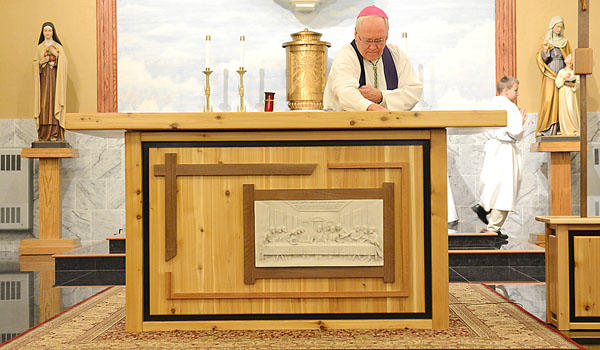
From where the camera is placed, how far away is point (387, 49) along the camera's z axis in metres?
4.39

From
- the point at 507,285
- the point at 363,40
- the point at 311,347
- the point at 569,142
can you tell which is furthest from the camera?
the point at 569,142

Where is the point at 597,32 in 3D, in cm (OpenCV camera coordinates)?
(398, -191, 898)

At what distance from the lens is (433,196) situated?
11.7ft

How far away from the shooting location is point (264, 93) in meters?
8.93

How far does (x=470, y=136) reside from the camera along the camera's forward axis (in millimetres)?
8977

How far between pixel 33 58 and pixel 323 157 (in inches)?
264

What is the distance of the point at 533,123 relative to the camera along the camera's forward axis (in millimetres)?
8961

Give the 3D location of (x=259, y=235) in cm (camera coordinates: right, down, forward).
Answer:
(-22, 32, 358)

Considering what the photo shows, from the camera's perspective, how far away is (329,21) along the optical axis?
30.1 ft

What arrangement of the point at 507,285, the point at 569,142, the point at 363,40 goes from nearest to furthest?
the point at 363,40
the point at 507,285
the point at 569,142

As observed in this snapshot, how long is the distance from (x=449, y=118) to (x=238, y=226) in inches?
49.4

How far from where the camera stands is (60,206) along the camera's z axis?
8.52m

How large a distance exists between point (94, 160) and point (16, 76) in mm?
1533

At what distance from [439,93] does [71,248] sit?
5.22 metres

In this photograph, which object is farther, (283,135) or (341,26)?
(341,26)

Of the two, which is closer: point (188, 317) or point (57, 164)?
point (188, 317)

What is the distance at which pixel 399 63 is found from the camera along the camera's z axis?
4387 mm

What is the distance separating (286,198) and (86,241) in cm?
615

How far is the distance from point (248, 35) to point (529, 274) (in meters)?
5.04

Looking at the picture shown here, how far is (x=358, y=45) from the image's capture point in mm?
4297

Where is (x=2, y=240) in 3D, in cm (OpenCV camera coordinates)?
(-393, 87, 888)
